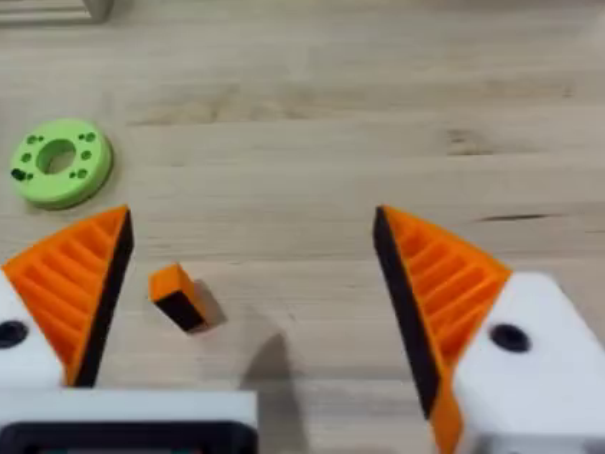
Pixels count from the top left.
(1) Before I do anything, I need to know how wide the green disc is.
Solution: Approximately 8.8 cm
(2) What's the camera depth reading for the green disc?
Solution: Approximately 49.4 cm
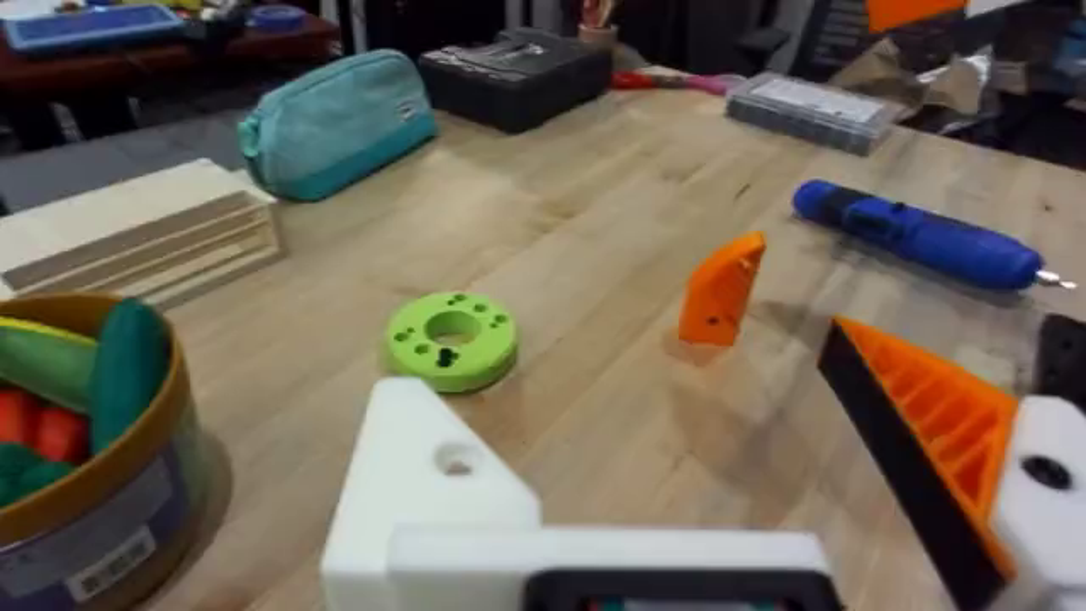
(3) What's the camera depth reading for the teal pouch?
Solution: Approximately 60.7 cm
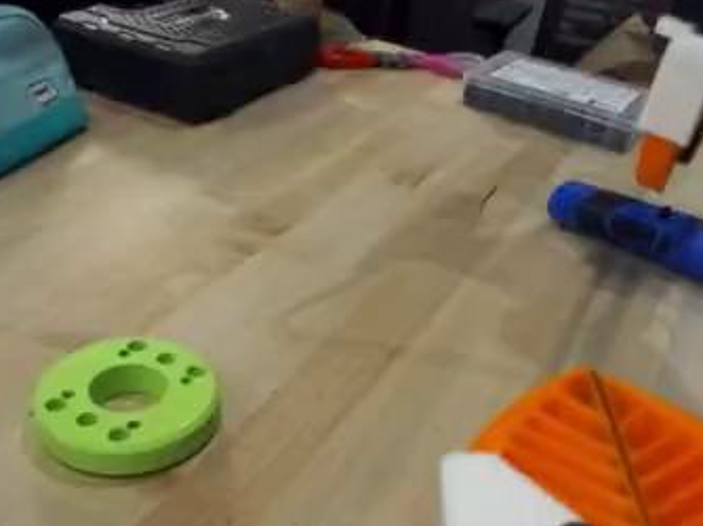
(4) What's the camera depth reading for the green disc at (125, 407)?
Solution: Approximately 40.0 cm
